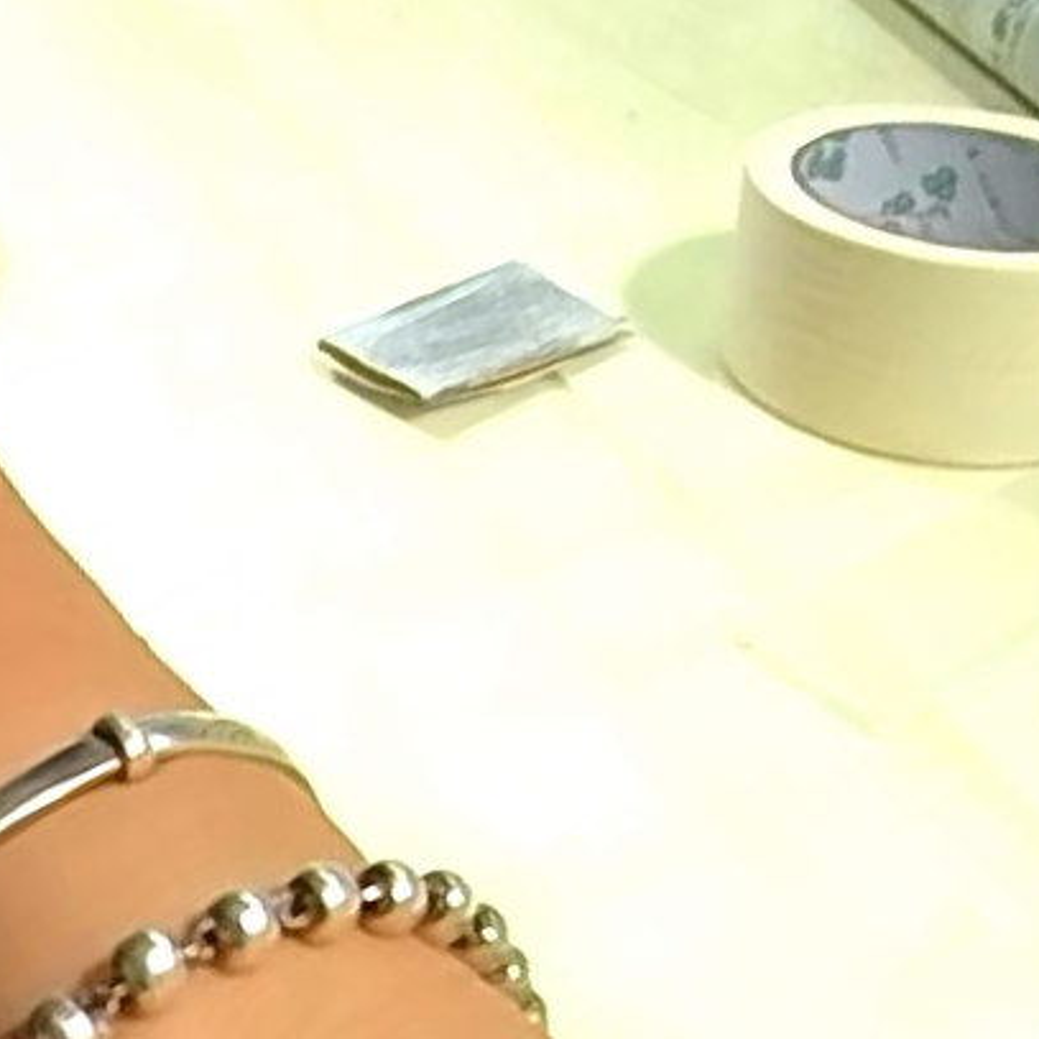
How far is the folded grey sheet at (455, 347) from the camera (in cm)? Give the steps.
Opposite edges: (318, 349), (629, 330)
True size ≈ 7.7 cm
Apparent size = √((629 − 318)² + (349 − 330)²) = 312 px
Focal length ≈ 1650 px
Distance from the camera = focal length × true size / apparent size = 1650 × 7.7 / 312 = 40.7 cm
